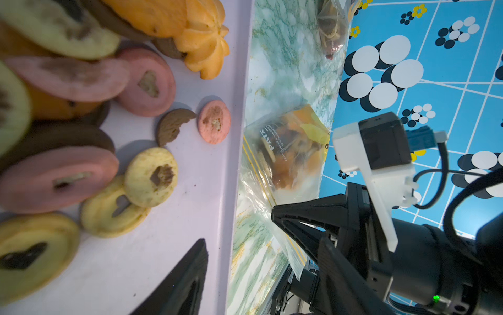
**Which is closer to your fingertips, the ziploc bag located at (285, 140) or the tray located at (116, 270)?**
tray

